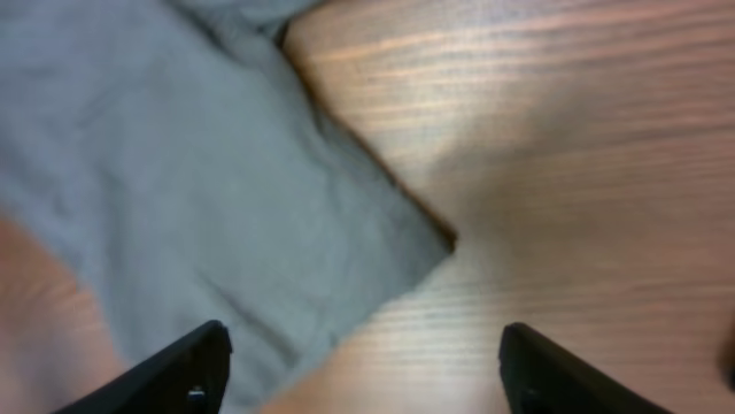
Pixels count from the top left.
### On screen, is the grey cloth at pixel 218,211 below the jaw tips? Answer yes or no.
no

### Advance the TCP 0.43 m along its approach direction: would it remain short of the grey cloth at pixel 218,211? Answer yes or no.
no

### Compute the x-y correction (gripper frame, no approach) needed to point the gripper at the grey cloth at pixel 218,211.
11.4 cm to the left and 5.3 cm down

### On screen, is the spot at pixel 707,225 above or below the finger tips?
above

